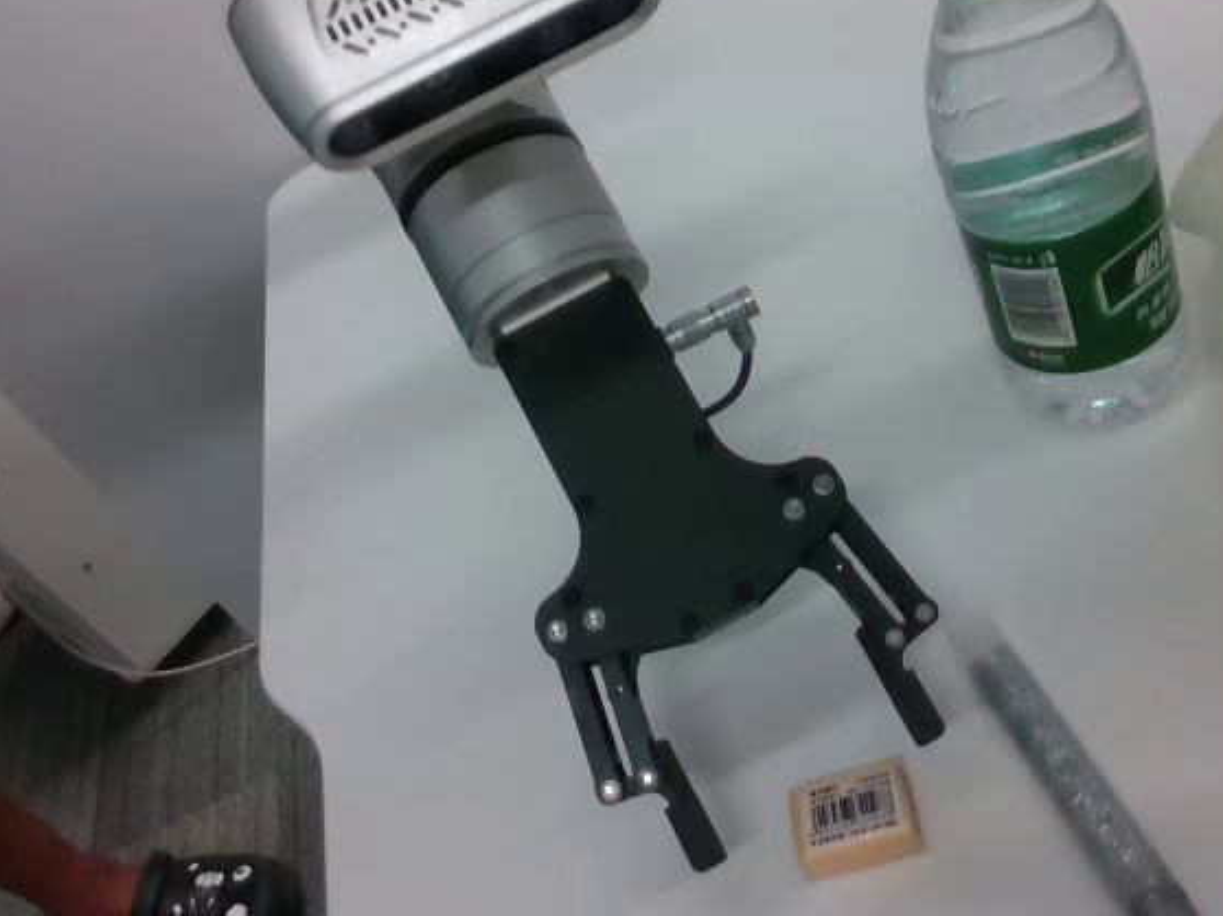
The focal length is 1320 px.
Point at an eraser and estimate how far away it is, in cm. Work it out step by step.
Position in the image: (866, 825)
Endpoints: (793, 836), (915, 802)
Apparent size = sqrt((915 - 793)^2 + (836 - 802)^2) = 127 px
True size ≈ 3.3 cm
Distance from the camera = focal length * true size / apparent size = 1320 * 3.3 / 127 = 34.3 cm
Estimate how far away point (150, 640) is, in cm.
163.9
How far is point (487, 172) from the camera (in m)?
0.340
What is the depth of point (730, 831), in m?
0.371
